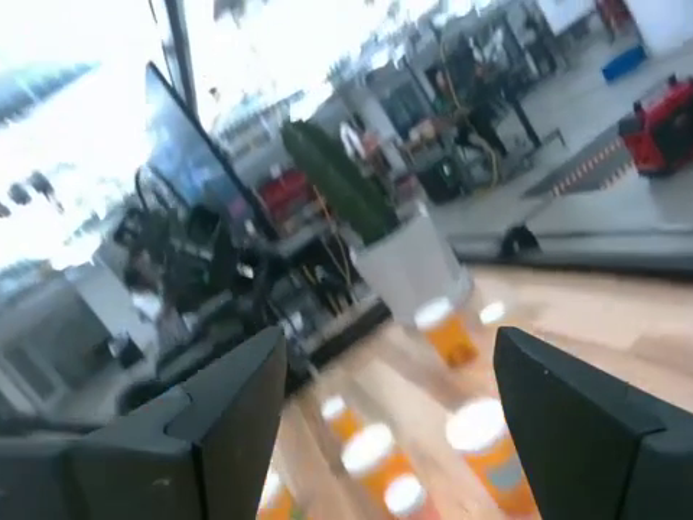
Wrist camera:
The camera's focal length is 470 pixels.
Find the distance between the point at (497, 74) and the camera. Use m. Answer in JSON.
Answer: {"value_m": 4.711}
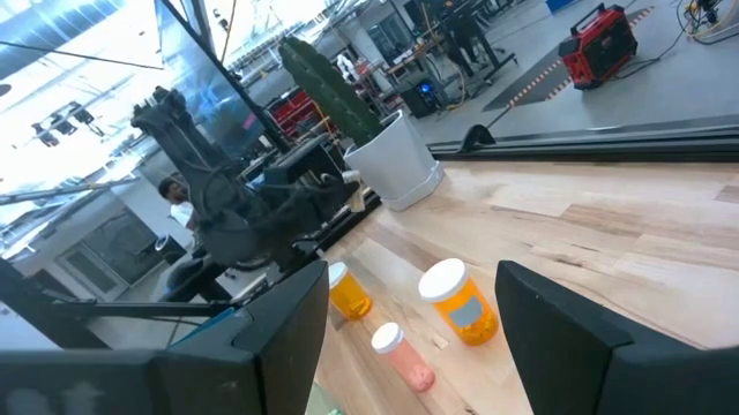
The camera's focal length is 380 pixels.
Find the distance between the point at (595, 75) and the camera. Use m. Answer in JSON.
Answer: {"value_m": 2.752}
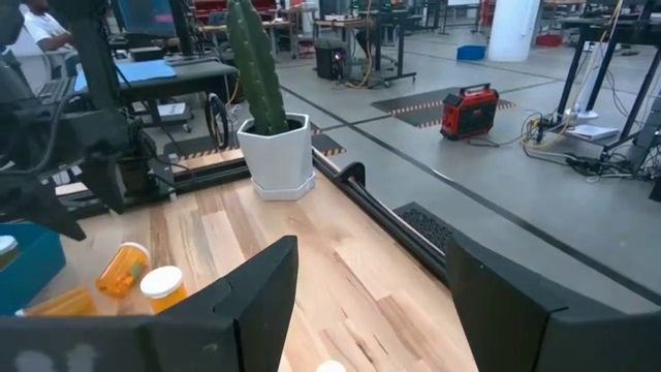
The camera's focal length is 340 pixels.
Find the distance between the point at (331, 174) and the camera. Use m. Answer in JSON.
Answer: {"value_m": 0.730}
